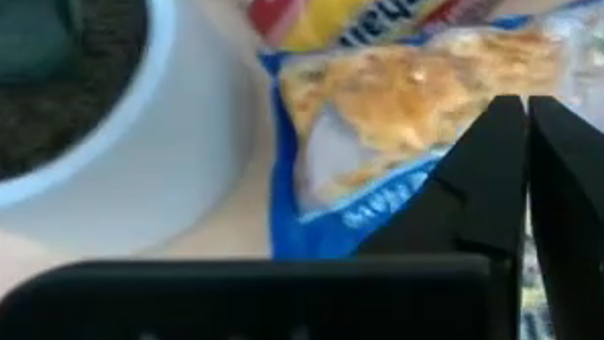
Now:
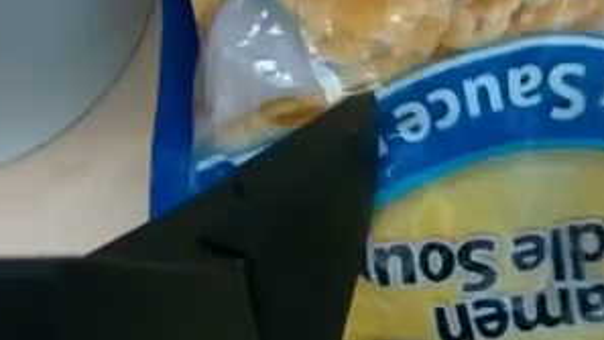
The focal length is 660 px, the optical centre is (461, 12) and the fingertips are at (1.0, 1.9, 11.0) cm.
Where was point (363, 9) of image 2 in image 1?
[393, 123]
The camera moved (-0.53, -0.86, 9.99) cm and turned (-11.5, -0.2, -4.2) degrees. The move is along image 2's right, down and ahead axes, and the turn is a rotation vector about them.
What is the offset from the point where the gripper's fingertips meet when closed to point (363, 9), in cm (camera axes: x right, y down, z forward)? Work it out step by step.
Match in image 1: (393, 123)
Lens distortion: small
Corrected for the turn = (393, 123) rotated by (11.5, 0.2, 4.2) degrees = (393, -16)
Parallax in x = 393 − 363 = 30 px
Pixels from centre = 393 − 461 = -68 px
Depth = (focal length × move right − pixels from centre × move ahead) / parallax = (660 × (-0.53) − (-68) × 9.99) / 30 = (-349.8 − (-679.32)) / 30 = 329.52 / 30 = 11.0 cm
Right of the camera = (x − centre x) × depth / focal length = (363 − 461) × 11.0 / 660 = -1.6 cm
Down from the camera = (y − centre y) × depth / focal length = (9 − 12) × 11.0 / 660 = -0.1 cm
From the fingertips = (right, down, depth) − fingertips = (-1.6, -0.1, 11.0) − (1.0, 1.9, 11.0) = (-2.6, -2.0, 0.0) cm
If I closed now, would that point be between the fingertips? no
